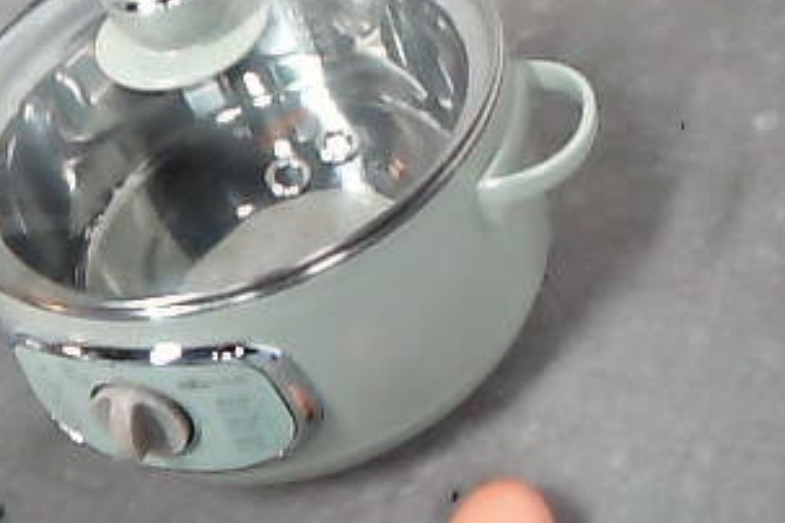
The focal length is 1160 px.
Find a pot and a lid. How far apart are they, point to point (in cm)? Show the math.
Pot: at (239, 185), depth ≈ 56.5 cm
Lid: at (231, 97), depth ≈ 54.1 cm
Offset across the image ≈ 3.8 cm
Depth offset = 56.5 - 54.1 = 2.4 cm
Straight-line distance = √(offset across the image² + depth offset²) = √(3.8² + 2.4²) = 4.5 cm
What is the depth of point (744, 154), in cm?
57.8
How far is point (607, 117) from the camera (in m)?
0.612
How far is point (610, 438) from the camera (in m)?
0.491
